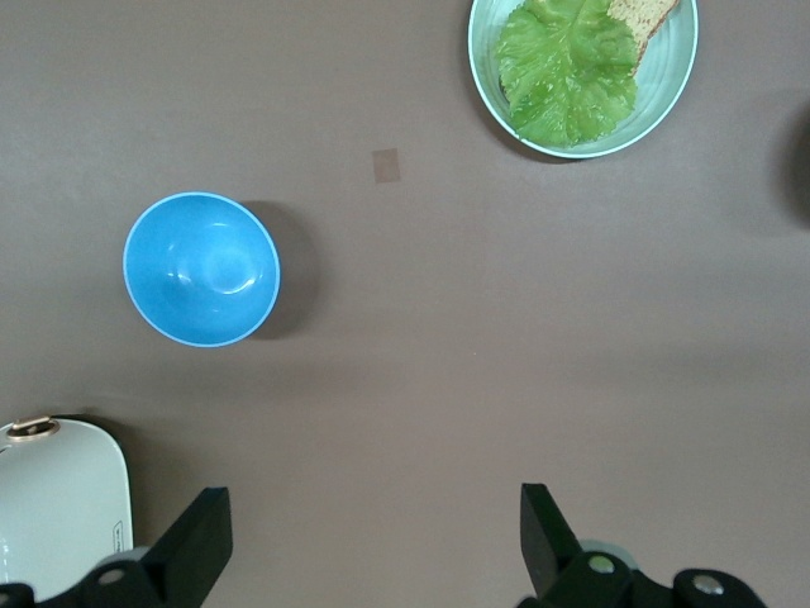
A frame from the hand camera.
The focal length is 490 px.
Q: The white appliance: lateral and vertical shift needed to align the TCP in centimeters? Round it. Leave out the unit. Positive means right and up.
A: [-29, -12]
Q: Which way should the end effector shift to line up with the nearby blue bowl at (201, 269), left or right?
A: left
Q: how much further forward from the gripper tips to the nearby blue bowl
(in centimeters) Round it. Leave out the unit.
A: 31
